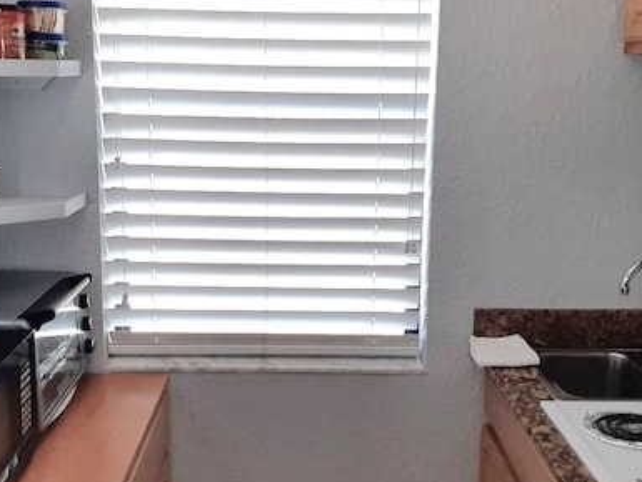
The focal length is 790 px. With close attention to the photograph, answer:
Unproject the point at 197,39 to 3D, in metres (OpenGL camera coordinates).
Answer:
(-0.35, 0.57, -2.20)

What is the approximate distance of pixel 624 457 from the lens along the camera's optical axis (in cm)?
168

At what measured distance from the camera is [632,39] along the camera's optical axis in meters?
2.15

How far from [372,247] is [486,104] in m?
0.53

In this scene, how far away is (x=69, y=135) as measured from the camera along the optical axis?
7.32 feet

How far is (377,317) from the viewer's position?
240 cm

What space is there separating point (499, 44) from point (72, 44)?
1202 millimetres

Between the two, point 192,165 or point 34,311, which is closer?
point 34,311

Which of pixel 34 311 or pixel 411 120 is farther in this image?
pixel 411 120

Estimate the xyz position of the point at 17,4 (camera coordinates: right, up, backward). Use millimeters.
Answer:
(-798, 623, -2026)

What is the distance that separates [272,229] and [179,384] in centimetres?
55

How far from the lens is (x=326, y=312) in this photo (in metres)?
2.38

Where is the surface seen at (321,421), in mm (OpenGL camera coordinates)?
(-1, -543, -2405)

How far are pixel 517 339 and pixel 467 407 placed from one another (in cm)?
26

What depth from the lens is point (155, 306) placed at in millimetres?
2374

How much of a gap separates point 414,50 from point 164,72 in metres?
0.71

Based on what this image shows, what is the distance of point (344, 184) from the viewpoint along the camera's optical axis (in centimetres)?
231

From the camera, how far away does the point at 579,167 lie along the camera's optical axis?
2297mm

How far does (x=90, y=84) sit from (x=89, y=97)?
0.13 feet

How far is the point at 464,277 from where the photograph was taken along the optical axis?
2.35 metres
